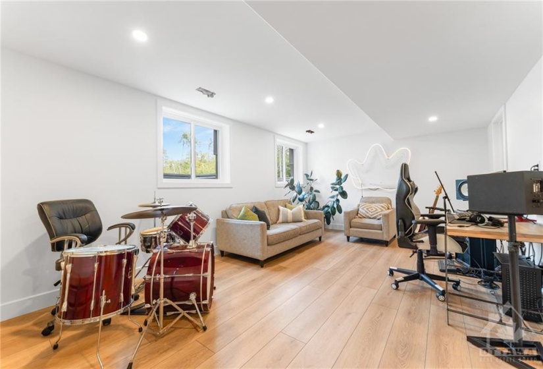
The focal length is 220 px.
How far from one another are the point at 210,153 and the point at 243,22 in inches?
98.1

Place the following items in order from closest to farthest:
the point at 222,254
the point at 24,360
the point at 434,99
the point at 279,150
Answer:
the point at 24,360 < the point at 434,99 < the point at 222,254 < the point at 279,150

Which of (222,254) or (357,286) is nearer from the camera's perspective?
(357,286)

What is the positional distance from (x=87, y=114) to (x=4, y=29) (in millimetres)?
818

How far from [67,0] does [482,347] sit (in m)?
3.63

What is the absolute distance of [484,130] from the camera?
4.21 m

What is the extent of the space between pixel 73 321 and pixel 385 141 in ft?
18.8

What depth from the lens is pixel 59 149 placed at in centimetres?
222

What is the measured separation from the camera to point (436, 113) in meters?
3.43

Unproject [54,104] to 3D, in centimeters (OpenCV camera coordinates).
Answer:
(-220, -81, 221)

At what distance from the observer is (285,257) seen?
11.4 feet

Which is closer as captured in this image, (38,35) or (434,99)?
(38,35)

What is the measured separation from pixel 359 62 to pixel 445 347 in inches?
91.5

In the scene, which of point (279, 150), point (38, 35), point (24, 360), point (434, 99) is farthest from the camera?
point (279, 150)

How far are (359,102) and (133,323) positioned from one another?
3530mm

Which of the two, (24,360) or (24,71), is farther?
(24,71)

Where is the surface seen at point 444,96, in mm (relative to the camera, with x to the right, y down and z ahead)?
(2218, -1126, 2787)

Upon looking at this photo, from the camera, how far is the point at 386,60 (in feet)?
6.57

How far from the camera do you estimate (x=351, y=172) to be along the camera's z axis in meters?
5.50

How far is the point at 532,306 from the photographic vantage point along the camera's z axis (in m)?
1.73

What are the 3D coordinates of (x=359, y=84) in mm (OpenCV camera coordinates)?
(1007, -1139, 2484)

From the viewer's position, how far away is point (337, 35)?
5.41 feet

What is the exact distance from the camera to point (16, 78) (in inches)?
78.9
